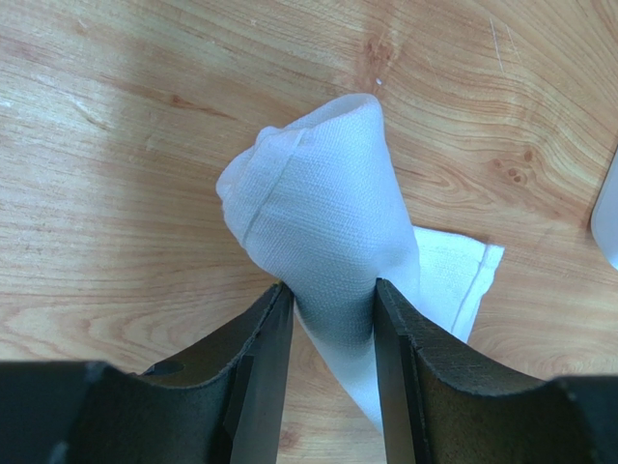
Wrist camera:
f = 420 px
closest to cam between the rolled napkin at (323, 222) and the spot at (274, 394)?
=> the spot at (274, 394)
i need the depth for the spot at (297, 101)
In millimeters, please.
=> around 142 mm
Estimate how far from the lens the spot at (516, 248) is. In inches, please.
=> around 8 in
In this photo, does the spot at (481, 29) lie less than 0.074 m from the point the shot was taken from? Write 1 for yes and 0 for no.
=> 0
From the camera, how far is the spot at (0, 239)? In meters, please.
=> around 0.13 m
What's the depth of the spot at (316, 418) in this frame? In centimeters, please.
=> around 20 cm
